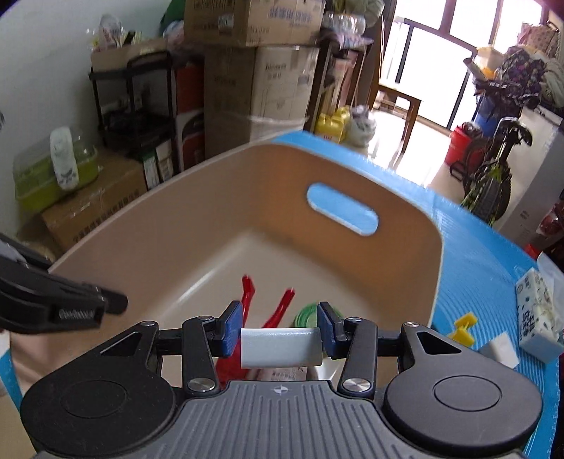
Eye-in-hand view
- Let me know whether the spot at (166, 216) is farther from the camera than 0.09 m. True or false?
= True
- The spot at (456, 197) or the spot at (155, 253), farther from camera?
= spot at (456, 197)
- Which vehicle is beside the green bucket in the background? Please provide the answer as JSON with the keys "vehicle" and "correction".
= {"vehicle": "bicycle", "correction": "The bucket-like object beside it is red, not green."}
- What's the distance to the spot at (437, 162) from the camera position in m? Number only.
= 1.740
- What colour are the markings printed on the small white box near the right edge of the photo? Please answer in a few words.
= Blue markings
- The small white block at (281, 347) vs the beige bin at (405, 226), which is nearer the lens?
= small white block
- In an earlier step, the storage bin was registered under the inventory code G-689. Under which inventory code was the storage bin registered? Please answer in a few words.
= Inventory code G-689
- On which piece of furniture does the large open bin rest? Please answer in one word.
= Table
